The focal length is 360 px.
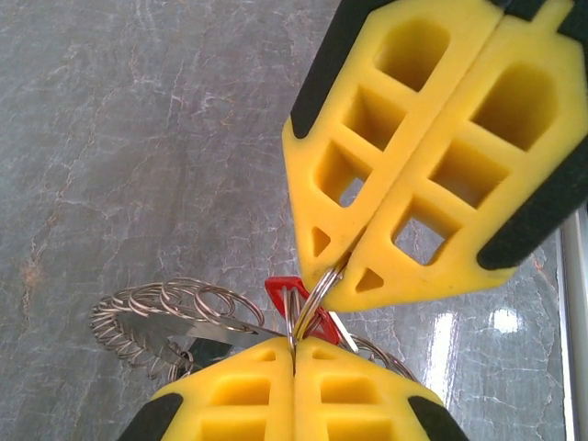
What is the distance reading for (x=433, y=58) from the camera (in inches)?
2.64

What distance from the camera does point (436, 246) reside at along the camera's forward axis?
0.930ft

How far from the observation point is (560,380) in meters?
0.237

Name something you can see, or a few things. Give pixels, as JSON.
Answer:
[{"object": "keyring", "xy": [320, 291]}]

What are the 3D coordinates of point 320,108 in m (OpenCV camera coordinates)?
(0.006, -0.023, 0.072)

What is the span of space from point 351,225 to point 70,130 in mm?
325

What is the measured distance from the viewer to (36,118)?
31.6cm

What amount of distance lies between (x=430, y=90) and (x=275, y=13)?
44.5 centimetres

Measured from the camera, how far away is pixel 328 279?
0.077m

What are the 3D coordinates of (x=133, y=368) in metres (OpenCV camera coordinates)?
(-0.095, 0.090, 0.218)

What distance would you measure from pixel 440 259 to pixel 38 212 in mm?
296

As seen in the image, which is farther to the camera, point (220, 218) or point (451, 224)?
point (220, 218)

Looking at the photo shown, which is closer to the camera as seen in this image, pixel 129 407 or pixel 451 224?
pixel 451 224

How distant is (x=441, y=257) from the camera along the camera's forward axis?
0.214ft

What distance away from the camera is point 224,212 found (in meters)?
0.283

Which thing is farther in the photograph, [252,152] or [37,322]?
[252,152]

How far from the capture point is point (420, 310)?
25.5cm

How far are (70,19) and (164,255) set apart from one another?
0.322 meters
